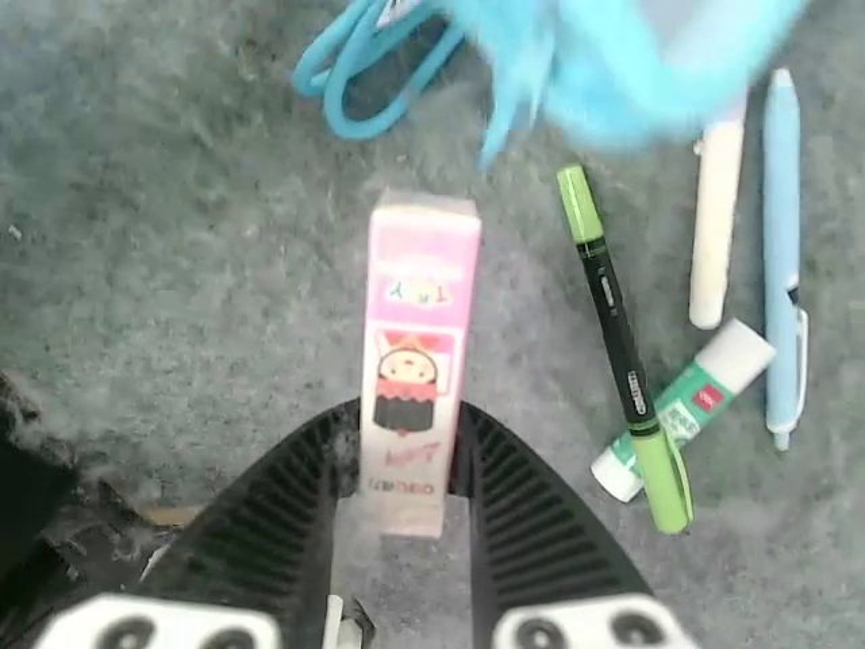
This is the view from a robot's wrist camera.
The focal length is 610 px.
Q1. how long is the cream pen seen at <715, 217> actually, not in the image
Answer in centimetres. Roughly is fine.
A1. 7 centimetres

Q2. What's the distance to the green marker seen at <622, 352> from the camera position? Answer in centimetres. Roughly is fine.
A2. 22 centimetres

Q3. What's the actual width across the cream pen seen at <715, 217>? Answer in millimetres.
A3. 13 millimetres

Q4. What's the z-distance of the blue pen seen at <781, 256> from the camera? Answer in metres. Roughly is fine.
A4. 0.22 metres

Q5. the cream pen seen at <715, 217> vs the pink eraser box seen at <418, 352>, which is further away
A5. the cream pen

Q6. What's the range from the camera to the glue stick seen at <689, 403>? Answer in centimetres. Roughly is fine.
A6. 23 centimetres

